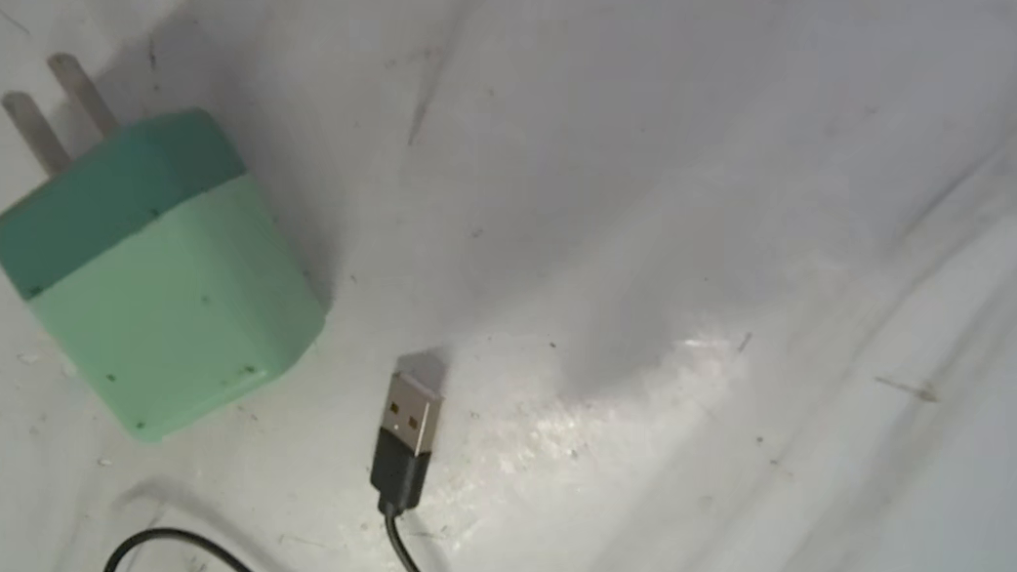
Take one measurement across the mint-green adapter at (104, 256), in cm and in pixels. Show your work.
Actual span ~ 4.6 cm
Edges: (28, 306), (243, 165)
Span in pixels = sqrt((243 - 28)**2 + (306 - 165)**2) = 257 px
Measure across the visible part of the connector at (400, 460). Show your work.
Actual span ~ 3.1 cm
Edges: (389, 514), (417, 381)
Span in pixels = sqrt((417 - 389)**2 + (514 - 381)**2) = 136 px
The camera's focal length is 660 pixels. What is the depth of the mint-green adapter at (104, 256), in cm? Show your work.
Depth = focal length * actual span / span in pixels = 660 * 4.6 / 257 = 11.8 cm
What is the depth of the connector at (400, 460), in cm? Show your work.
Depth = focal length * actual span / span in pixels = 660 * 3.1 / 136 = 15.0 cm
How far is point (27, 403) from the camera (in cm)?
16.3
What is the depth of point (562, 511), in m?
0.151
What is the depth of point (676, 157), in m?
0.120
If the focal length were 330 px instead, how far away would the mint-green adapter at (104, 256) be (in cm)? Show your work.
Depth = focal length * actual span / span in pixels = 330 * 4.6 / 257 = 5.9 cm
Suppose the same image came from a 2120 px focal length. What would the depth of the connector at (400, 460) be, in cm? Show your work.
Depth = focal length * actual span / span in pixels = 2120 * 3.1 / 136 = 48.3 cm
